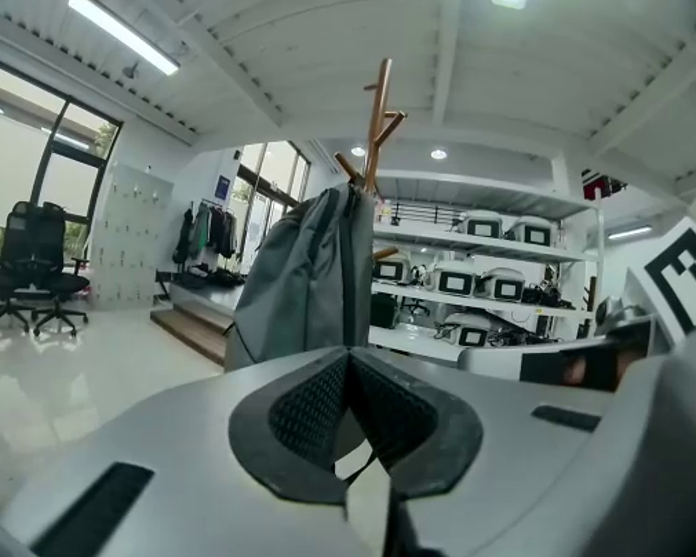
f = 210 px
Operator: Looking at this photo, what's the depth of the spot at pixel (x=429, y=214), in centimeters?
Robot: 658.5 centimeters
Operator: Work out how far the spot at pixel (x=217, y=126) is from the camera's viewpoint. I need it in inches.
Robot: 90.8 inches
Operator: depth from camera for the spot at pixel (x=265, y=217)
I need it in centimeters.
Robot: 519.3 centimeters
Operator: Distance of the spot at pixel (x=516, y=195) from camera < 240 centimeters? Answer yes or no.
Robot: yes
